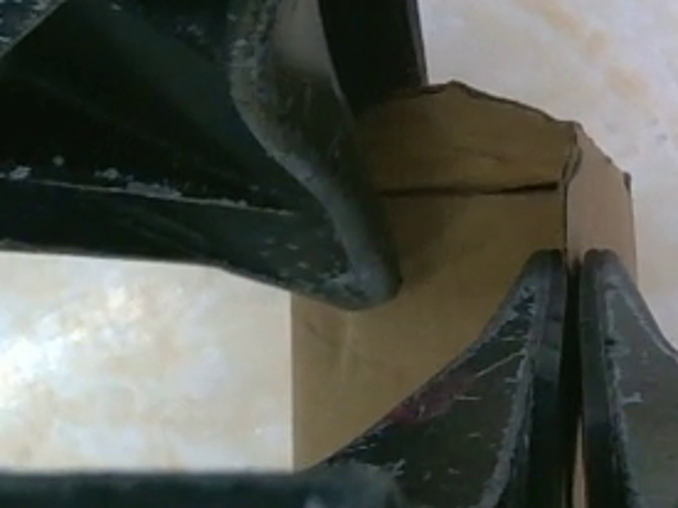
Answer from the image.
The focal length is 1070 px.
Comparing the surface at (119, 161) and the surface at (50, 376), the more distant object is the surface at (50, 376).
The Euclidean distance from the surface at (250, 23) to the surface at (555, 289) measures 4.8 centimetres.
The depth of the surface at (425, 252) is 16.8 centimetres.
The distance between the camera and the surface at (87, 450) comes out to 37.1 centimetres.
